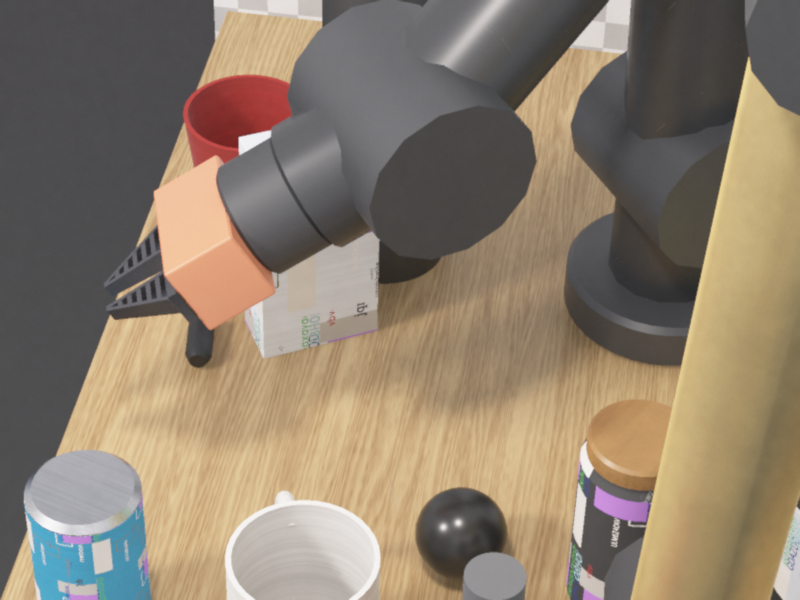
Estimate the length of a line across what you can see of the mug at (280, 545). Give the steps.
True span ≈ 8.4 cm
Edges: (228, 545), (377, 545)
Span in pixels = 377 − 228 = 149 px
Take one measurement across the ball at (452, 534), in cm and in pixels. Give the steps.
True span ≈ 5.5 cm
Edges: (421, 555), (497, 505)
Span in pixels = √((497 − 421)² + (555 − 505)²) = 91 px
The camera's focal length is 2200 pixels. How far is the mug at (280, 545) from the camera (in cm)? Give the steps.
Distance from the camera = focal length × true span ÷ span in pixels = 2200 × 8.4 ÷ 149 = 124.0 cm
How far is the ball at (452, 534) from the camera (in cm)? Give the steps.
Distance from the camera = focal length × true span ÷ span in pixels = 2200 × 5.5 ÷ 91 = 133.0 cm
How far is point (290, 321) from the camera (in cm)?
148.3
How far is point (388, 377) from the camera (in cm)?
148.6
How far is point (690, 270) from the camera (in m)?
1.477
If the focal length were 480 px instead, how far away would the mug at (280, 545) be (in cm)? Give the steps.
Distance from the camera = focal length × true span ÷ span in pixels = 480 × 8.4 ÷ 149 = 27.1 cm
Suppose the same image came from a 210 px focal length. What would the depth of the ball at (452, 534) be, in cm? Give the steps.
Distance from the camera = focal length × true span ÷ span in pixels = 210 × 5.5 ÷ 91 = 12.7 cm
